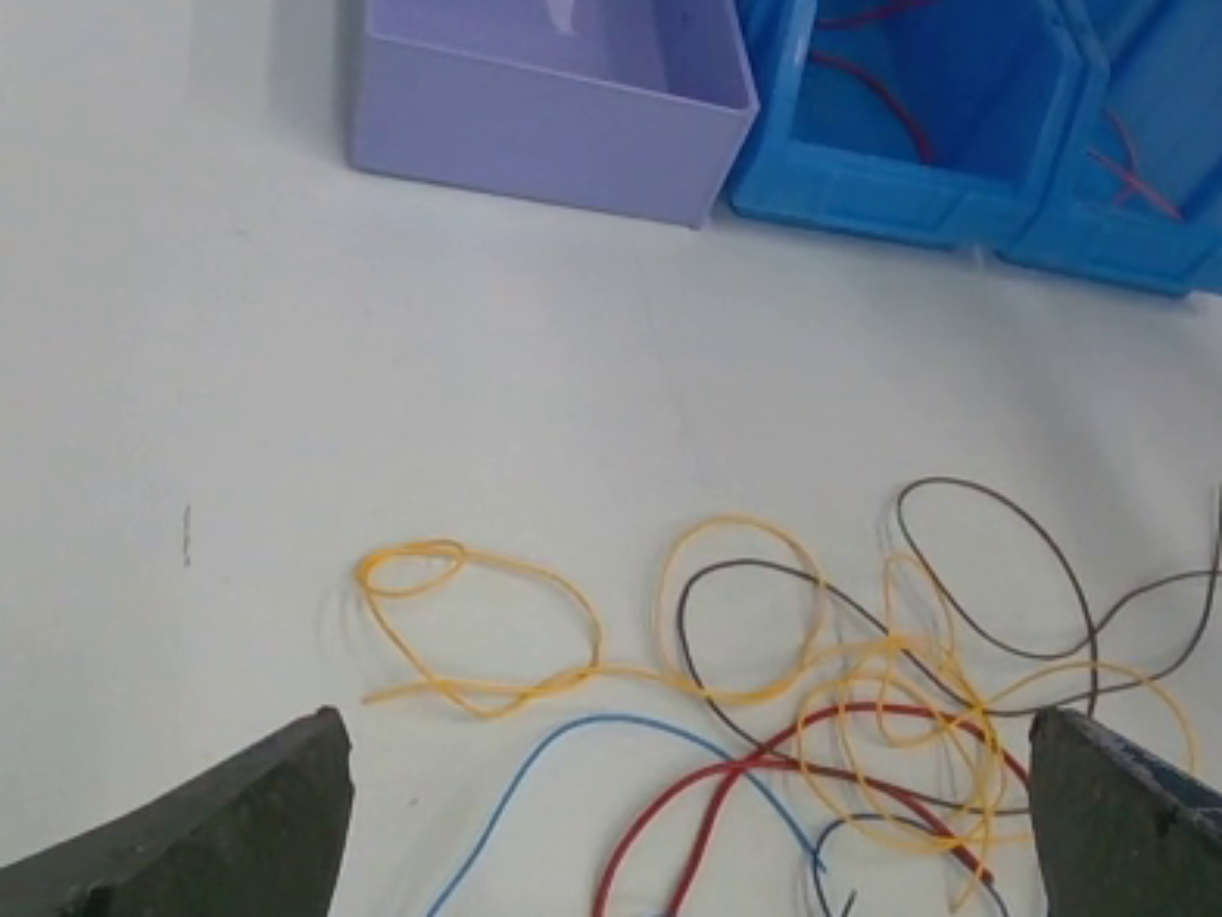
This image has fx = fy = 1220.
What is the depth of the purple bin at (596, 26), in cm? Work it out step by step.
True span ~ 18.0 cm
Edges: (370, 7), (737, 31)
Span in the image = sqrt((737 - 370)**2 + (31 - 7)**2) = 368 px
Depth = focal length * true span / span in the image = 1220 * 18.0 / 368 = 59.7 cm
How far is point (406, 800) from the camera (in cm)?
40.2
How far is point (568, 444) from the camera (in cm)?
49.7
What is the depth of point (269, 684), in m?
0.406
